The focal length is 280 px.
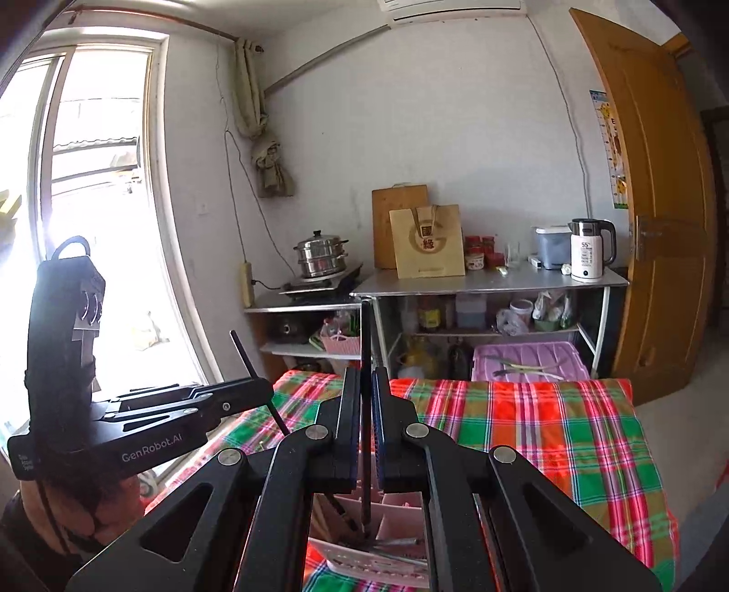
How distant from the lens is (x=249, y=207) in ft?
4.696

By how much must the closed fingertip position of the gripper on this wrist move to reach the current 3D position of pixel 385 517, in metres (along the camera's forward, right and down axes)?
(0.070, 0.020, 0.153)

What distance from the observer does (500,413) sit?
411 millimetres

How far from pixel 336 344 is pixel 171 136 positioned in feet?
4.322

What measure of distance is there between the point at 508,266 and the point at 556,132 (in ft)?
2.605

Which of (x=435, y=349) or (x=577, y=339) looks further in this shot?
(x=435, y=349)

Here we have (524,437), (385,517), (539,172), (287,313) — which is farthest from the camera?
(287,313)

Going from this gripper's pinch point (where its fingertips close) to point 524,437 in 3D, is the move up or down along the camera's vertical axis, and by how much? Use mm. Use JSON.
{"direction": "down", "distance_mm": 168}

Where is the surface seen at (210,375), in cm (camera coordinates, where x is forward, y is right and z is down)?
(130.2, -80.5, 37.1)

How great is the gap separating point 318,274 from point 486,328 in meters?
0.890

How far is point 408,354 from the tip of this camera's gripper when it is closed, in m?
1.389

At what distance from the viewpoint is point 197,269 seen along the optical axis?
1168mm

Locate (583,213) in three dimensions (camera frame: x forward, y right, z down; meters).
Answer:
(1.061, 1.146, -0.478)

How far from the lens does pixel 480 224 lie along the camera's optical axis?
1.307 metres

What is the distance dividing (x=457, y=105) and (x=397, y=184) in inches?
22.27

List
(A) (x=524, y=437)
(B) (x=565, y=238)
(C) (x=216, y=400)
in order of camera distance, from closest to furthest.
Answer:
1. (C) (x=216, y=400)
2. (A) (x=524, y=437)
3. (B) (x=565, y=238)

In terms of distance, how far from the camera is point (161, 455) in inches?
3.22

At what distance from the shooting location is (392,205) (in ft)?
4.621

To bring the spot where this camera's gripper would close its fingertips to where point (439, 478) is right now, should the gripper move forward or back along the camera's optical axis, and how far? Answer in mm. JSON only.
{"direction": "back", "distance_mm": 71}

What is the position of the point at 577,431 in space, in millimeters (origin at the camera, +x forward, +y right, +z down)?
(315, 343, 199)

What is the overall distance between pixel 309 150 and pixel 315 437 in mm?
1736

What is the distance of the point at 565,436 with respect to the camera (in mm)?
317

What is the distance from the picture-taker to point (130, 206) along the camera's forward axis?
1.981 metres

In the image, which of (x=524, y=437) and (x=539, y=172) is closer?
(x=524, y=437)

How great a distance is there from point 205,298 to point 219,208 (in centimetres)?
47.1

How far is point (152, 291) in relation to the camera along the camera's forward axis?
9.263 ft

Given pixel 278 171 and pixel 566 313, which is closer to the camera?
pixel 566 313
